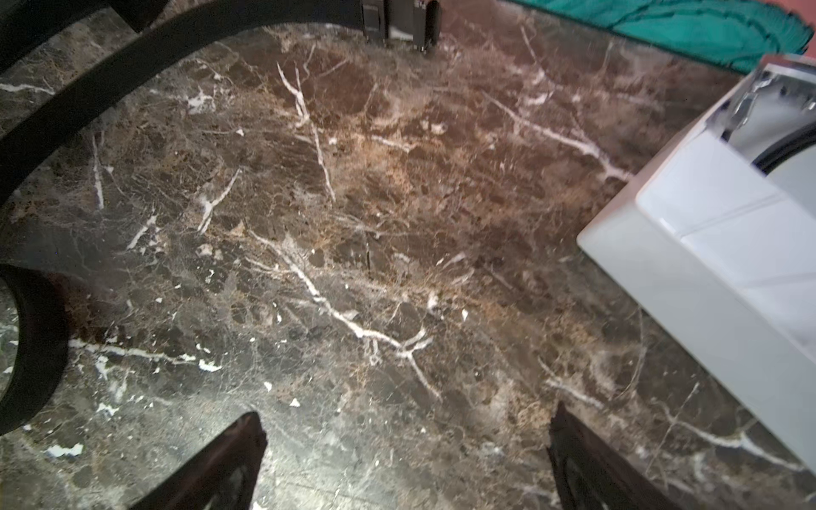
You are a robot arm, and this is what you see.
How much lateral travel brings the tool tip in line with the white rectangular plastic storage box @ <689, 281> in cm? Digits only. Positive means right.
19.5

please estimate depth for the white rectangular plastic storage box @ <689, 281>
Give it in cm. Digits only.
19.7

